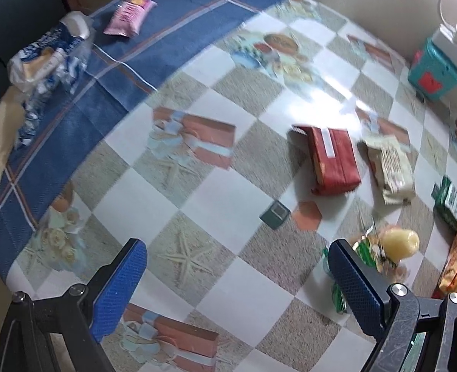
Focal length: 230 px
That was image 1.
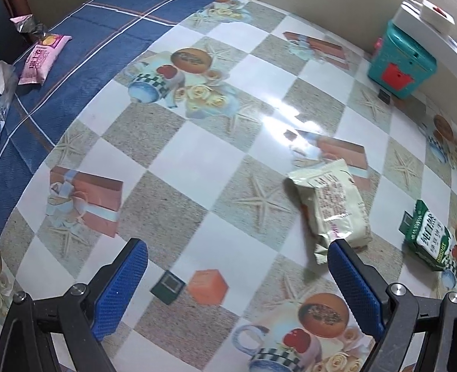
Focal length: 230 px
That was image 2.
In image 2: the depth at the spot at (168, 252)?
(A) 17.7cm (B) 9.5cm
(A) 17.7cm

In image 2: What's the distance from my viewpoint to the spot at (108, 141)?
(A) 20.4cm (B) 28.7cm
(A) 20.4cm

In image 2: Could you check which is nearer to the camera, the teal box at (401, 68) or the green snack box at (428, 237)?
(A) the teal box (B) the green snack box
(B) the green snack box

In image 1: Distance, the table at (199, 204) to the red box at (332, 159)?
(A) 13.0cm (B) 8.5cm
(A) 13.0cm

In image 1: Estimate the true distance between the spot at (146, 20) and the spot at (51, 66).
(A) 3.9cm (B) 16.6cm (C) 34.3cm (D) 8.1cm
(B) 16.6cm

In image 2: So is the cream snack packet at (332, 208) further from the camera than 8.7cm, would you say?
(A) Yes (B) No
(A) Yes

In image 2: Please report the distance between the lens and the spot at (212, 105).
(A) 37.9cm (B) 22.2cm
(B) 22.2cm

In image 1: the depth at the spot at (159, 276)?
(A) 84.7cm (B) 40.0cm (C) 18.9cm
(C) 18.9cm

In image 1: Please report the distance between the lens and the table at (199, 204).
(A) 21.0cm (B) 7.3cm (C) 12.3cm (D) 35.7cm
(A) 21.0cm

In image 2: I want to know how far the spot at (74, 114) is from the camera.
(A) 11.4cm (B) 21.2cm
(B) 21.2cm

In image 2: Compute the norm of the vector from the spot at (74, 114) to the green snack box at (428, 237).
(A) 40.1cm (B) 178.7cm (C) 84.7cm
(A) 40.1cm

